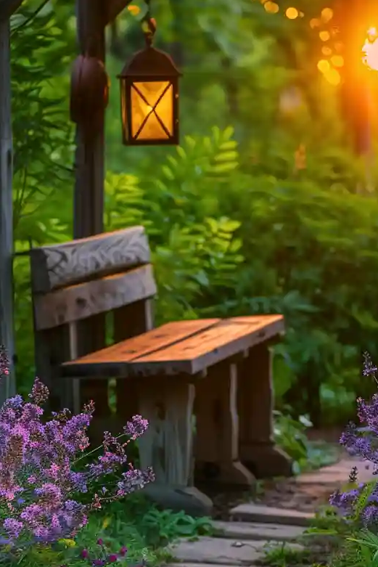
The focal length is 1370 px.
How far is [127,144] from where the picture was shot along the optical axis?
303 inches

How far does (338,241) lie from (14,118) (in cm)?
269

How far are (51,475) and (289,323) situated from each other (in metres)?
5.12

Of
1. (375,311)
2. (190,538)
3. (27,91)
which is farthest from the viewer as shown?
(375,311)

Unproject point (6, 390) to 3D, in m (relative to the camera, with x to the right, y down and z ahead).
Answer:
(-0.85, 0.50, 6.37)

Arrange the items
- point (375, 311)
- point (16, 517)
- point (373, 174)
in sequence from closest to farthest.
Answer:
point (16, 517) → point (375, 311) → point (373, 174)

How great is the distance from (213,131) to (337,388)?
2.07 metres

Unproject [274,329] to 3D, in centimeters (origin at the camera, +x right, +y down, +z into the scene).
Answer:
(51, 28, 819)

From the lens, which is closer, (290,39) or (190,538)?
(190,538)

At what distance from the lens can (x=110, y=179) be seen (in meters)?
9.62

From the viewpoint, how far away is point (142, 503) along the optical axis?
6752 millimetres

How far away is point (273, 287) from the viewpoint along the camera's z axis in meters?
9.81

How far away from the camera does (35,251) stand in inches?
262

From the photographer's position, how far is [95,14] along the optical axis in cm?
819

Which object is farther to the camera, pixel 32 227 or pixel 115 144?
pixel 115 144

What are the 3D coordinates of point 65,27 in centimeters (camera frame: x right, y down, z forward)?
(-86, -177, 984)

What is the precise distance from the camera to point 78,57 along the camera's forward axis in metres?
7.79

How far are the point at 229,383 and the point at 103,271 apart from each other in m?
0.93

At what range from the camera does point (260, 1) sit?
2176cm

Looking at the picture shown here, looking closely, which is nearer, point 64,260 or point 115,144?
point 64,260

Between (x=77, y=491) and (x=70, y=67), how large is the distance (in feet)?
13.9

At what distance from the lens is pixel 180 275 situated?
922cm

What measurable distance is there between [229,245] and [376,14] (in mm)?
8422
